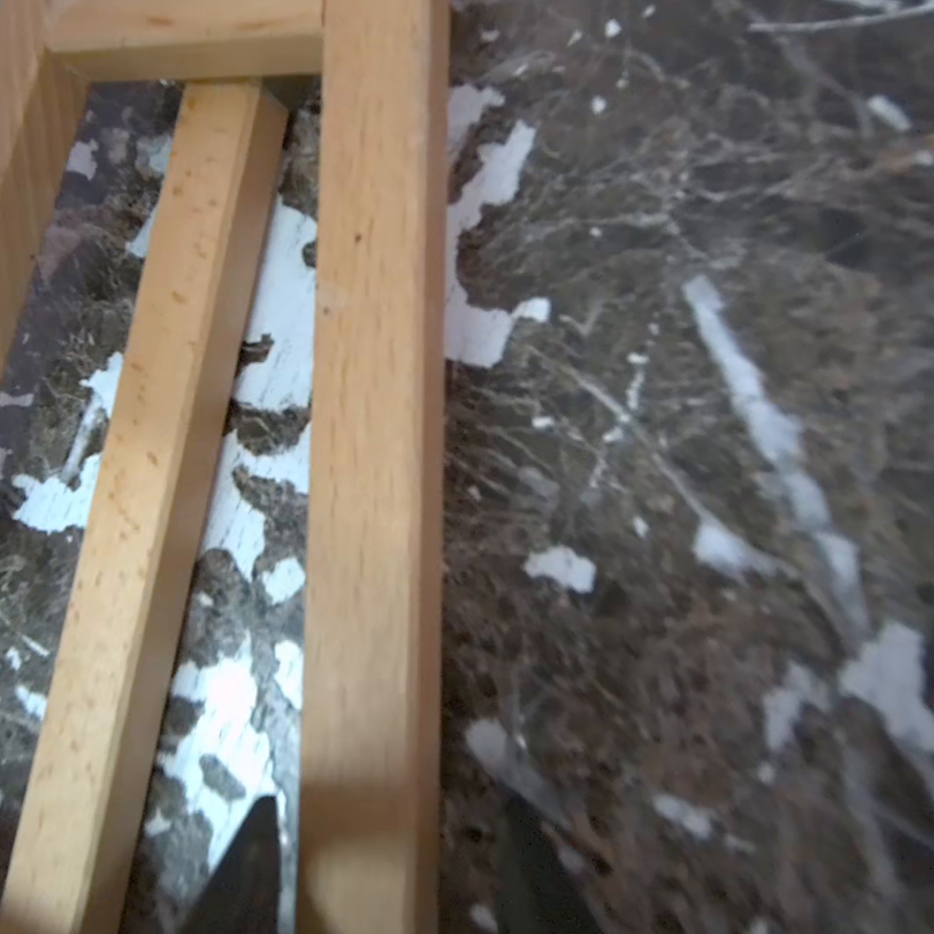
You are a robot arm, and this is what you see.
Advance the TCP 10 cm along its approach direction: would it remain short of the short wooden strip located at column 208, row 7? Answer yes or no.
no

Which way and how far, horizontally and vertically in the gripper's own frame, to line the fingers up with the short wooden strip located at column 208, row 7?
left 3.3 cm / up 9.5 cm

